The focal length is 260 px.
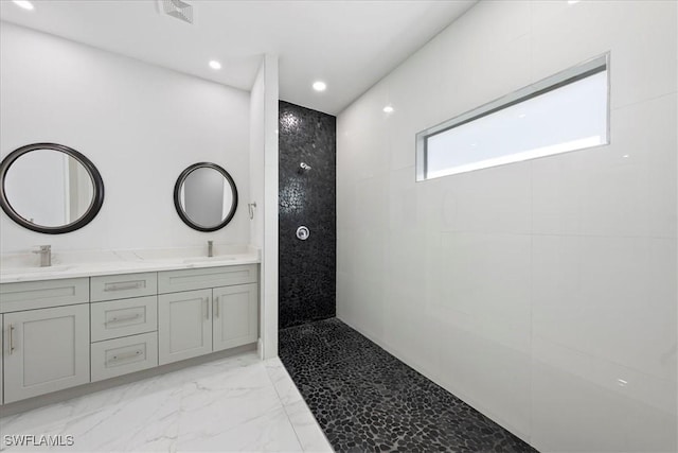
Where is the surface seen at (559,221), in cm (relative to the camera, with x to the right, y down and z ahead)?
(108, -3, 128)

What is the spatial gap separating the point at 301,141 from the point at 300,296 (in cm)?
183

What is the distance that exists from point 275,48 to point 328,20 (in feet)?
1.76

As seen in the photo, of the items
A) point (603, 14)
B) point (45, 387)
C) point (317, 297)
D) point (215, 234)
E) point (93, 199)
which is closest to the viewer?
point (603, 14)

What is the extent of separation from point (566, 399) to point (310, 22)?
2.70 m

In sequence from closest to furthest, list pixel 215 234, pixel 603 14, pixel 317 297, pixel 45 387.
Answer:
pixel 603 14
pixel 45 387
pixel 215 234
pixel 317 297

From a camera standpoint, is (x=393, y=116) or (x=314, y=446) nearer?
(x=314, y=446)

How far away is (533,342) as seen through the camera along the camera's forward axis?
1.39 meters

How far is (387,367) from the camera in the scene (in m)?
2.17

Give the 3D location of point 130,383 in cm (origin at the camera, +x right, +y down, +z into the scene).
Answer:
(-154, 116, 194)

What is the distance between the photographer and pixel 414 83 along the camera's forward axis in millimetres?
2137

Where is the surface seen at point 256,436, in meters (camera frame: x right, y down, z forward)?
(-0.46, 1.17, 1.46)

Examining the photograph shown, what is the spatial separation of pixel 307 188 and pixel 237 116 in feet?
3.49

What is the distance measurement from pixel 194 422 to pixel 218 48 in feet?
8.83

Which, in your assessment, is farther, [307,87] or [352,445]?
[307,87]

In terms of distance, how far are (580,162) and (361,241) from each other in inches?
74.2

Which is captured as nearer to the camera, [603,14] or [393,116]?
[603,14]

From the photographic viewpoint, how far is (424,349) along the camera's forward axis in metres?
2.06

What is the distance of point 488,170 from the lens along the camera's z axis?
5.22 feet

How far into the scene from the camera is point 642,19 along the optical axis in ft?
3.43

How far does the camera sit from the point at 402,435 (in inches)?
57.8

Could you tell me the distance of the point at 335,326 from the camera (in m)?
3.06

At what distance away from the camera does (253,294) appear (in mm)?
2398
